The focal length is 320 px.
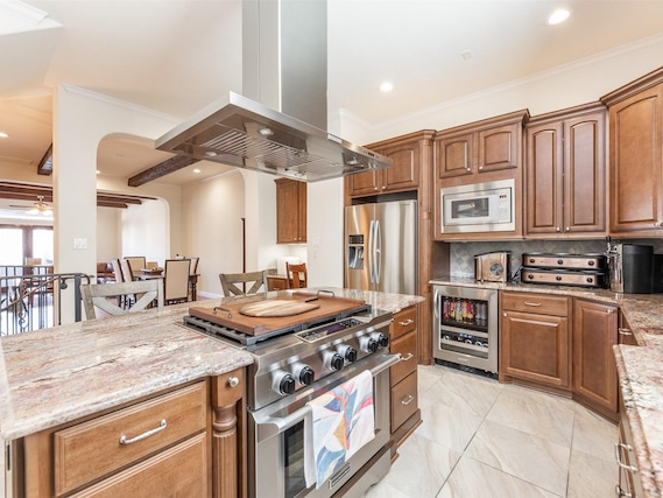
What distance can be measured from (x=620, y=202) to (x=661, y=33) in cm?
141

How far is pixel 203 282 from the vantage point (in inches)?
293

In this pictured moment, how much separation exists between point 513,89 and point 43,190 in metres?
9.94

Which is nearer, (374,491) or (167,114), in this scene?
(374,491)

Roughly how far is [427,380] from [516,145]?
2.28 metres

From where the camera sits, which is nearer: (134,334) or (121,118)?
(134,334)

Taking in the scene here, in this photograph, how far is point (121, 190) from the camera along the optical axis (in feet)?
23.7

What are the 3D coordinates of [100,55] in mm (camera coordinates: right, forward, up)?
(-1976, 2647, 1652)

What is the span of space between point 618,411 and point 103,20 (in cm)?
453

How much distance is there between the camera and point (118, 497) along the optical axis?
816 millimetres

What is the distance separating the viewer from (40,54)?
99.9 inches

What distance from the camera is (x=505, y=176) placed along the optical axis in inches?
117

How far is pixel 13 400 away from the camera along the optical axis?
2.38 ft

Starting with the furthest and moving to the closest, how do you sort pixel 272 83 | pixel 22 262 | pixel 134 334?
pixel 22 262 → pixel 272 83 → pixel 134 334

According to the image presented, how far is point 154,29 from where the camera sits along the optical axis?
2.37m

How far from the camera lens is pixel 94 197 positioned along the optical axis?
3.23m

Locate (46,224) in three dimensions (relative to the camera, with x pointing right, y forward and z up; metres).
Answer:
(-10.31, 11.10, 0.88)

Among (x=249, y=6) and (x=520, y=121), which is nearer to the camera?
(x=249, y=6)

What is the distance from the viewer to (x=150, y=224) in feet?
30.5

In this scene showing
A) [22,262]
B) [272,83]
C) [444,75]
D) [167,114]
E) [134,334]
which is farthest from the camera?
[22,262]

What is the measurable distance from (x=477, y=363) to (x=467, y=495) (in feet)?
4.99

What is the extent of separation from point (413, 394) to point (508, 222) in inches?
71.8

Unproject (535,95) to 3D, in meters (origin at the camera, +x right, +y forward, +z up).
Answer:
(2.00, 3.17, 1.51)
